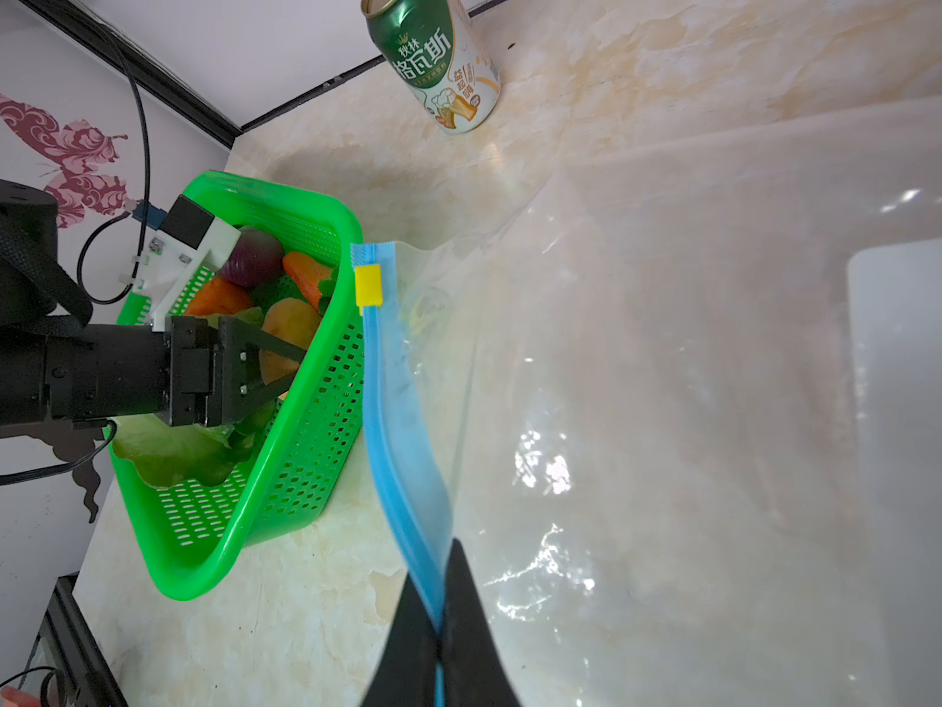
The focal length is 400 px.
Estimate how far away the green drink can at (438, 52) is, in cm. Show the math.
Physical size ~ 6.1 cm
Opposite edges: (398, 74), (473, 34)
Apparent size = sqrt((473 - 398)**2 + (74 - 34)**2) = 85 px
Distance = focal length * physical size / apparent size = 400 * 6.1 / 85 = 28.7 cm
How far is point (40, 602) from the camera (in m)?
0.582
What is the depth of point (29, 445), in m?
0.567
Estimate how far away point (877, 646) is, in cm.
14.5
